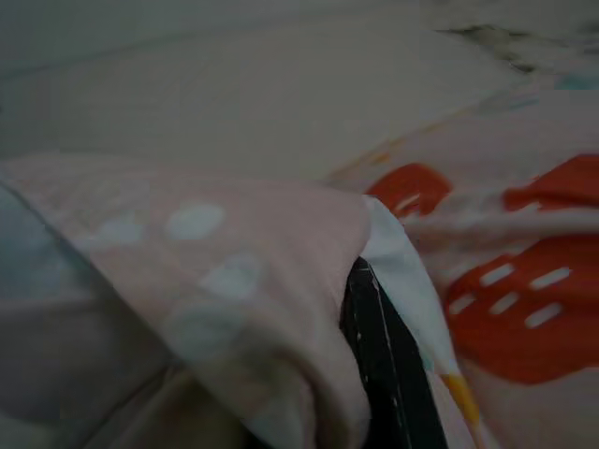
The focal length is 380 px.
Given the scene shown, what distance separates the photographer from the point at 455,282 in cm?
12.8

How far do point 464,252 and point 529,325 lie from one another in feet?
0.102

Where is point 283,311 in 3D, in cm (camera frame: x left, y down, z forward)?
(0.3, 1.5, 6.4)

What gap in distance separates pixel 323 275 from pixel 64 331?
0.066 metres

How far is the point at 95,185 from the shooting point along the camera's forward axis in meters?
0.092

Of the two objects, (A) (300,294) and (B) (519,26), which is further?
(B) (519,26)

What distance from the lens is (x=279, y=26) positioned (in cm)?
85.7

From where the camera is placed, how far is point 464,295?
0.124 m

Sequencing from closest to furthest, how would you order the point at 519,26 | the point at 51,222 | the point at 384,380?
the point at 384,380
the point at 51,222
the point at 519,26

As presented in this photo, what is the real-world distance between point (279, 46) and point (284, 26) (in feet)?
0.260

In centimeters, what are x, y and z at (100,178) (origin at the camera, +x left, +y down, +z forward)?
(5.0, -1.1, 9.5)

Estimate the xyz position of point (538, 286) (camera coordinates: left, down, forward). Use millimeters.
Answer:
(-69, 19, 112)

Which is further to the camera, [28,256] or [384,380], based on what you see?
[28,256]

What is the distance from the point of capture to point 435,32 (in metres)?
0.854

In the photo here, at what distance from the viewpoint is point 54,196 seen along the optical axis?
3.62 inches

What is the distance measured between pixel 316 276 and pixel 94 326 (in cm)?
5.7

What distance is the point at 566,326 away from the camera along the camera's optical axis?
0.105 m

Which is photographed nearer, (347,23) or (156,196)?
(156,196)

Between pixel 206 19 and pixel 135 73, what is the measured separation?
20.2cm

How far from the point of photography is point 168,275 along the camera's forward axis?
0.226 ft

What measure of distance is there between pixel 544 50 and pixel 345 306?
0.956m

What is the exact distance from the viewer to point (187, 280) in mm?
68

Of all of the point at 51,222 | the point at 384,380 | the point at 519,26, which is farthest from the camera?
the point at 519,26
